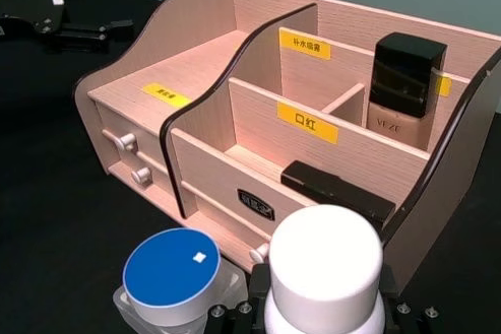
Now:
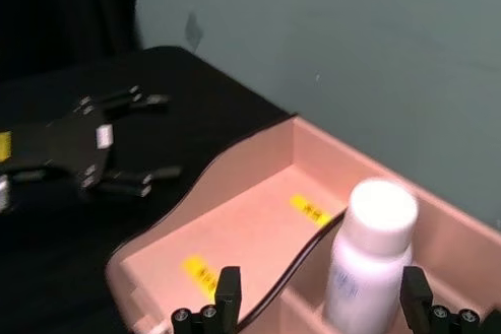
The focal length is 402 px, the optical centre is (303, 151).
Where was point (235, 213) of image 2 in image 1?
[187, 59]
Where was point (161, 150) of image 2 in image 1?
hidden
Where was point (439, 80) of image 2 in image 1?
out of view
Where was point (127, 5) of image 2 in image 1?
out of view
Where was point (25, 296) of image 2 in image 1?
[4, 167]
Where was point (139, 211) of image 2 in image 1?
hidden
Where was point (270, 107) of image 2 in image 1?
hidden
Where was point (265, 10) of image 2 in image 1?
out of view
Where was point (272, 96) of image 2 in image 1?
hidden
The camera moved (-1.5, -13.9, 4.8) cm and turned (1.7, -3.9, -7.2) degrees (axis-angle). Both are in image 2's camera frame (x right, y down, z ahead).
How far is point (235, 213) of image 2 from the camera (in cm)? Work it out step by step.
In image 1: (187, 59)
Lens distortion: small
Without the rotation = (187, 59) rotated by (-1.7, 3.9, 7.2) degrees = (228, 61)
Disparity in y = 61 - 213 = -152 px
Pixels from centre = 61 - 151 = -90 px
Depth = (focal length * move down - pixels from centre * move ahead) / disparity = (402 * (-13.9) - (-90) * 4.8) / (-152) = (-5587.8 - (-432)) / (-152) = -5155.8 / (-152) = 33.9 cm
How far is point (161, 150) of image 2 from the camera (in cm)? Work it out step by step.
In image 1: hidden, so can't triangulate
Depth ≈ 54.1 cm
